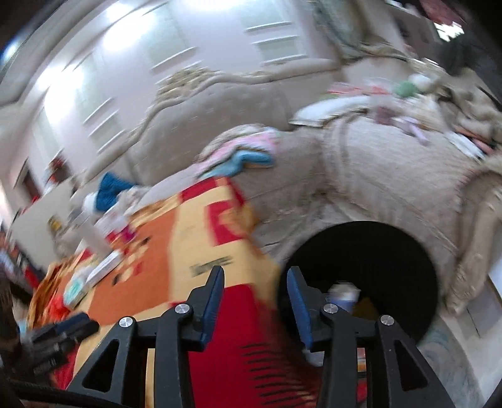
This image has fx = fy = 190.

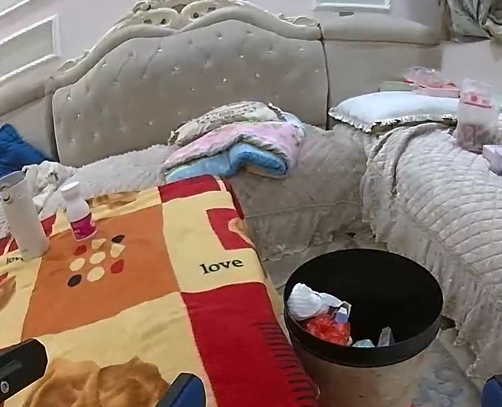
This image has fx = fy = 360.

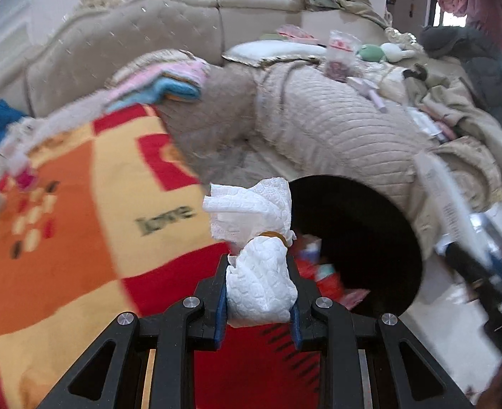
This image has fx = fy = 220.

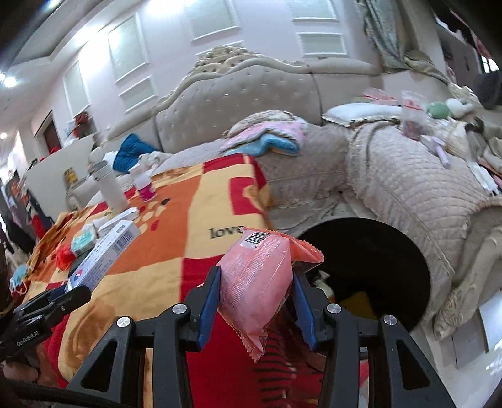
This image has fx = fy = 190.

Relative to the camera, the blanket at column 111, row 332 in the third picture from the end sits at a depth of 39.7 cm.
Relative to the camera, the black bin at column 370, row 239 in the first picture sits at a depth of 23.8 cm.
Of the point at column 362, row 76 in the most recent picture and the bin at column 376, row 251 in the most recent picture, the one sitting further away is the point at column 362, row 76 in the most recent picture.
